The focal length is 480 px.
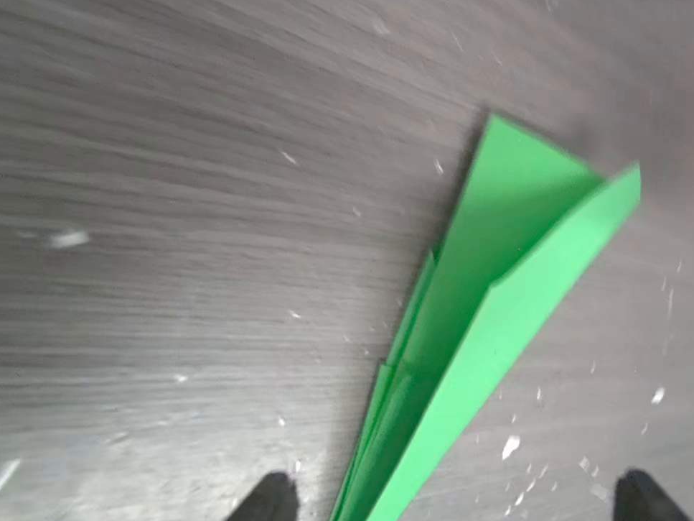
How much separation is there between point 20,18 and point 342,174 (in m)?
0.09

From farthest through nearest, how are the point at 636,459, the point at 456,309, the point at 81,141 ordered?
the point at 636,459 > the point at 456,309 > the point at 81,141

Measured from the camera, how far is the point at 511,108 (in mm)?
204

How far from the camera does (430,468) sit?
18.7 centimetres

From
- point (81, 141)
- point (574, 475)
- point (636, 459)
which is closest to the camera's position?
point (81, 141)

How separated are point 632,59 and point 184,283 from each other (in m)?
0.25

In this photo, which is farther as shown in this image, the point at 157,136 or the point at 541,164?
the point at 541,164

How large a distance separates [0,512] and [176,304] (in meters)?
0.06

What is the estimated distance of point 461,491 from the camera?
0.21 meters

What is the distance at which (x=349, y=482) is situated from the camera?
0.613ft

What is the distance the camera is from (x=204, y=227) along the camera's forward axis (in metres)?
0.16

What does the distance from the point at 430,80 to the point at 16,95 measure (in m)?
0.12

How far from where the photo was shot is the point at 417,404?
0.18m

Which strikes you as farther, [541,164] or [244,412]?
[541,164]

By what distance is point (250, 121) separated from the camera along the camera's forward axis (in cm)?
15.8

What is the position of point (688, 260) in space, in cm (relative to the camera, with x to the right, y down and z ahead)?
(23.2, 0.1, 28.9)

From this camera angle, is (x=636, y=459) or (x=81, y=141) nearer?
(x=81, y=141)

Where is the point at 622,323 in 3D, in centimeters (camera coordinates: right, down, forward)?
(16.2, 3.5, 26.0)

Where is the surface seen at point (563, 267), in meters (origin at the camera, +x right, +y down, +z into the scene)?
(0.087, 0.003, 0.181)

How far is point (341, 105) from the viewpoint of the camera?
17.0 centimetres

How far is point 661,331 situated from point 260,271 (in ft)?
0.85

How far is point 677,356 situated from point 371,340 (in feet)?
0.78

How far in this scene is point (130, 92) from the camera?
0.14 m
